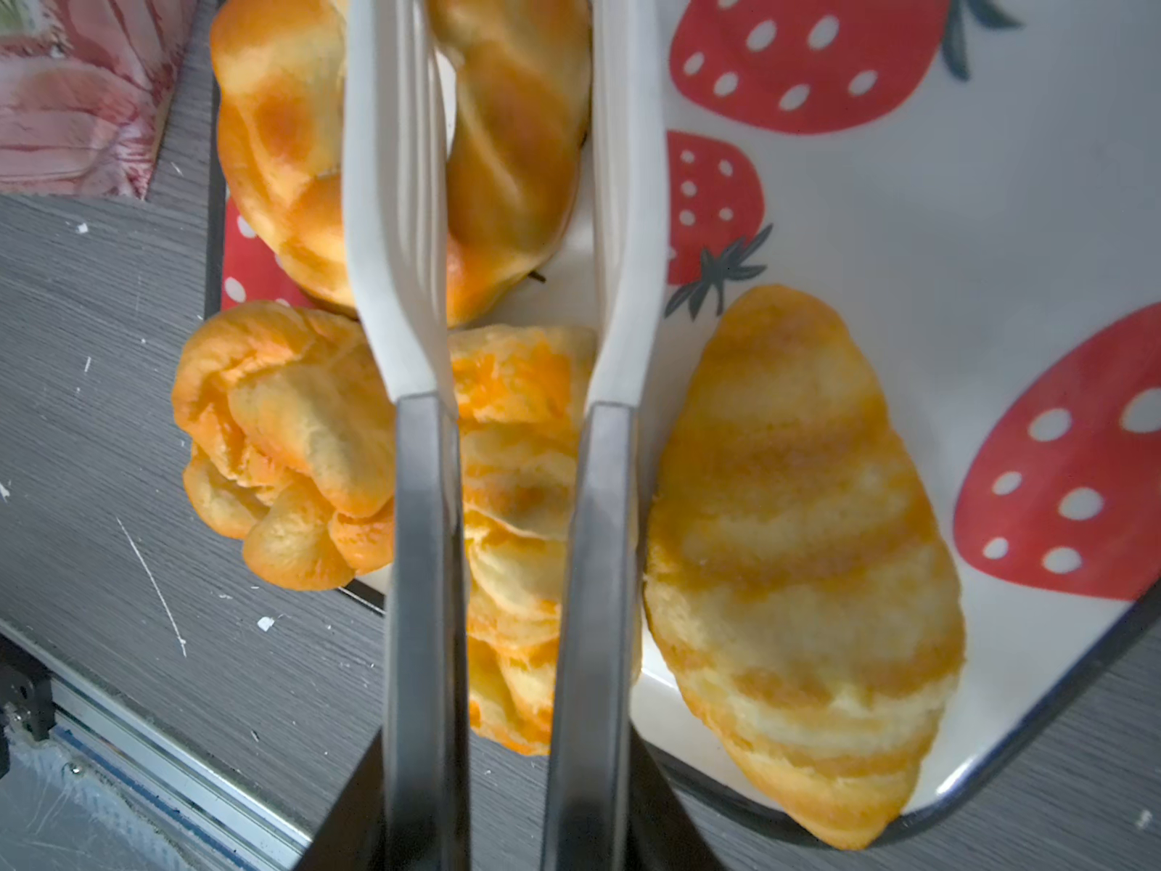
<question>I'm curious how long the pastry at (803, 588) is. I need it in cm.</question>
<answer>11 cm</answer>
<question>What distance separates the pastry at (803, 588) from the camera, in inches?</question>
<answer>4 in</answer>
